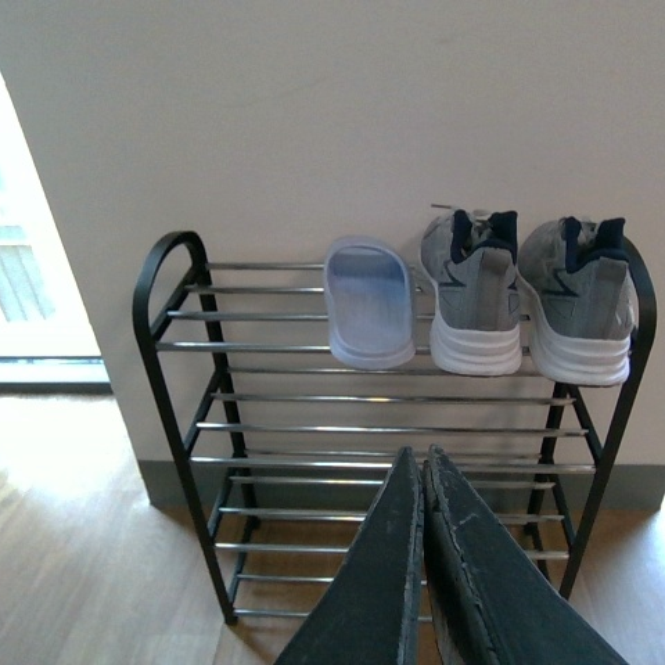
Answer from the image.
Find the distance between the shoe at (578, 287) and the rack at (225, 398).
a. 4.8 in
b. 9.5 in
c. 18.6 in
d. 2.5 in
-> c
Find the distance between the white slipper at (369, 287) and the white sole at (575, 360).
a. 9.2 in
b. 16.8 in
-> a
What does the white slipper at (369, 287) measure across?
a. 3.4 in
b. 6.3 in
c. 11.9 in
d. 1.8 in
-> a
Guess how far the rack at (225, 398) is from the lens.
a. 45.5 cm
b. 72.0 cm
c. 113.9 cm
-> b
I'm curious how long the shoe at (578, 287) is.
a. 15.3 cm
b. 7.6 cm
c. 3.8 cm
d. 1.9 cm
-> a
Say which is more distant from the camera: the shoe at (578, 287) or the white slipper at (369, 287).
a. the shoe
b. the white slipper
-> b
